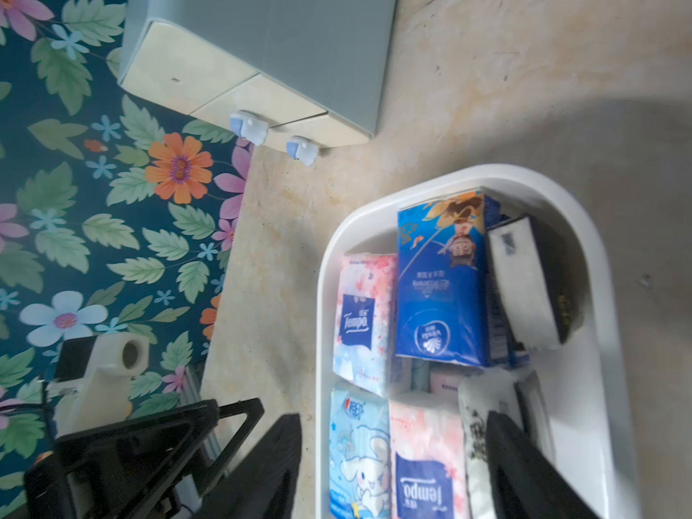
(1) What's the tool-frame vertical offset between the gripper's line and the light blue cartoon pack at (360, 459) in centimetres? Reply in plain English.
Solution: For the arm to point straight at the light blue cartoon pack at (360, 459), its up/down shift in the gripper's own frame is 7.3 centimetres down.
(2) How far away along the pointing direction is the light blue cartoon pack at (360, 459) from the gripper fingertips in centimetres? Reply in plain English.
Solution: The forward distance from the fingertips along the gripper's axis to the light blue cartoon pack at (360, 459) is 3.7 centimetres.
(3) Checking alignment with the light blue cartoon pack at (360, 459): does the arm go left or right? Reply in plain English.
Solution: Compared with the jaws, the light blue cartoon pack at (360, 459) is off to the left.
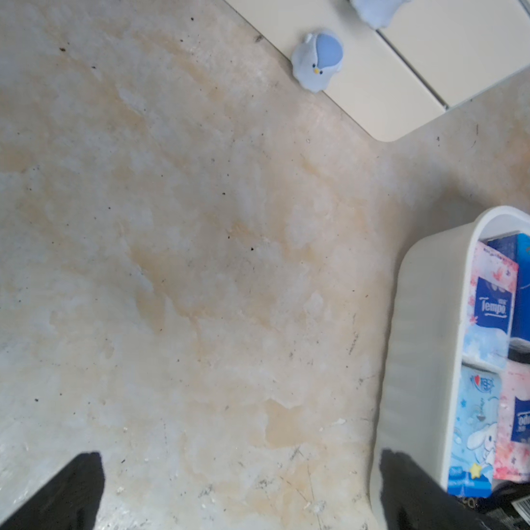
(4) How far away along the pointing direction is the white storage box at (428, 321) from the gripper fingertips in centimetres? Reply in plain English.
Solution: The forward distance from the fingertips along the gripper's axis to the white storage box is 11.6 centimetres.
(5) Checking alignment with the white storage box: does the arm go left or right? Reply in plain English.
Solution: Compared with the jaws, the white storage box is off to the right.
